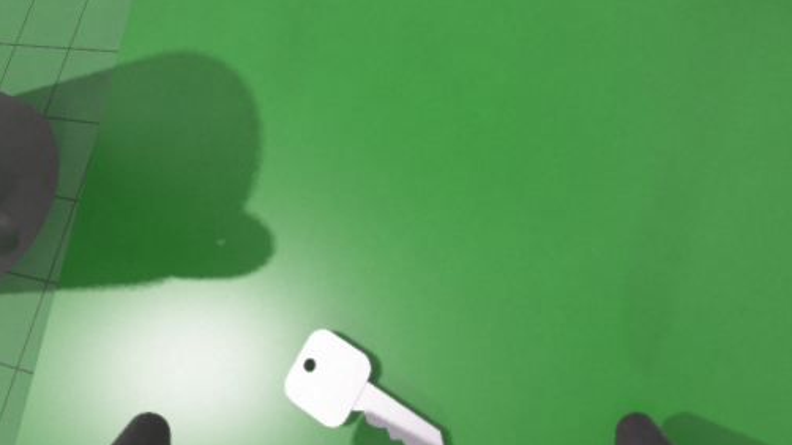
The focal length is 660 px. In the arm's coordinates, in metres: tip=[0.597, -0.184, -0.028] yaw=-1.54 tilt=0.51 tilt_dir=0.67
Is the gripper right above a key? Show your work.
Key: at (355, 392)
Going straight down, the gripper lands at: (425, 426)
Error right in the picture ≈ -0.018 m
Error up in the picture ≈ 0.008 m
Picture right, in the arm's axes = (cos(yaw), sin(yaw)) = (cos(-1.54), sin(-1.54)) = (0.031, -1.000)
Picture up, in the arm's axes = (-sin(yaw), cos(yaw)) = (1.000, 0.031)
Move = error right × picture right + error up × picture up = -0.018 × (0.031, -1.000) + 0.008 × (1.000, 0.031) = (0.007, 0.018) m
New position = tip + move = (0.597, -0.184) + (0.007, 0.018) = (0.604, -0.166) m
Distance to move = √(0.007² + 0.018²) = 0.019 m
Lined up (within 0.02 m)? 0.019 < 0.02, so yes
